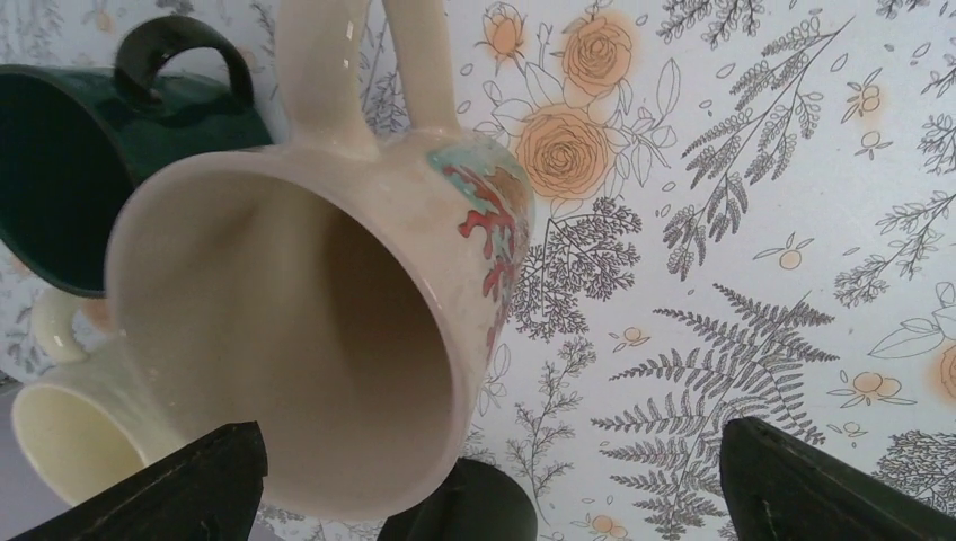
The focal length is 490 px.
If you faced the camera, which of your ears, right or left, would be farther from the cream mug @ x=69, y=441? -> Left.
Which way in the image would the patterned mug @ x=339, y=317 need to slide to cover the dark green mug @ x=69, y=170, left or right? -> Left.
Suppose the robot wants the dark green mug @ x=69, y=170 to leave its view as fast as possible. Should it rotate the camera left or right? -> Right.
With fake shallow focus locked on the nearest part of the scene, which of the patterned mug @ x=339, y=317 or the cream mug @ x=69, y=441 would look softer? -> The cream mug.
Making a two-panel strip of the patterned mug @ x=339, y=317 and the cream mug @ x=69, y=441 arranged as they are in the photo, which panel goes on the right, the cream mug @ x=69, y=441 or the patterned mug @ x=339, y=317? -> The patterned mug.
Cutting a taut straight cable from the camera to each object, which object, the patterned mug @ x=339, y=317 or the cream mug @ x=69, y=441, gets the shorter cable? -> The patterned mug.
